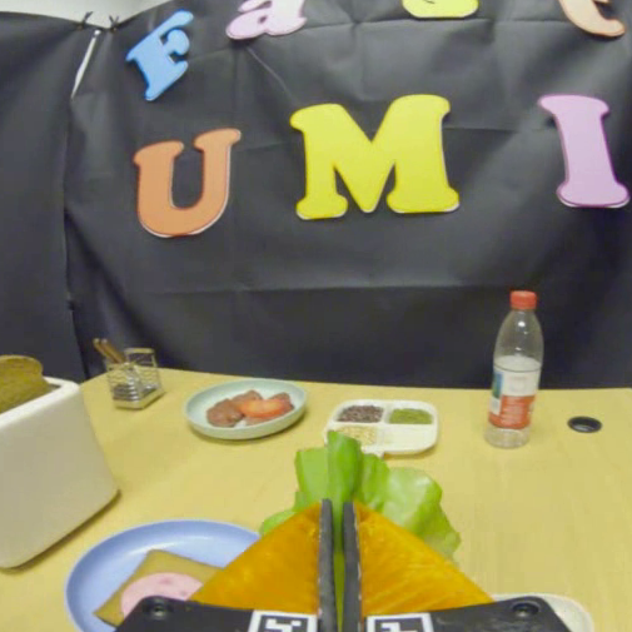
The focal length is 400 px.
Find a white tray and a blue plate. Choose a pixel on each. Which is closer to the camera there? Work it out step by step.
White tray: pixel (397, 438), depth ≈ 54.8 cm
Blue plate: pixel (197, 538), depth ≈ 31.3 cm
Depths: 31.3 < 54.8
Answer: blue plate
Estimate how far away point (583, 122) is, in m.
0.66
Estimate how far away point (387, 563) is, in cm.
9.4
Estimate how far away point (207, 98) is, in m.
0.85
